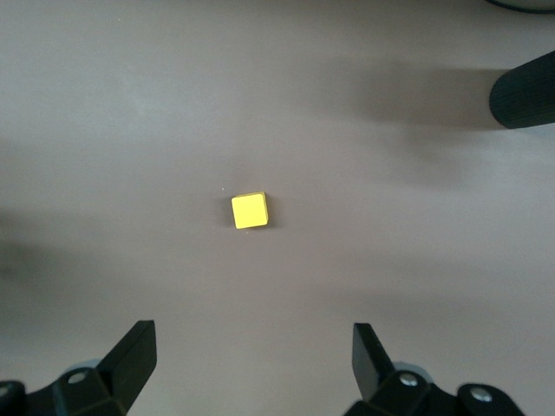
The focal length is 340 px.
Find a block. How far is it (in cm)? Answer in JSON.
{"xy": [249, 211], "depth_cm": 52.3}
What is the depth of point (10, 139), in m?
0.568
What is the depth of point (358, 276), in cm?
58.6
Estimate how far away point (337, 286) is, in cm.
58.9
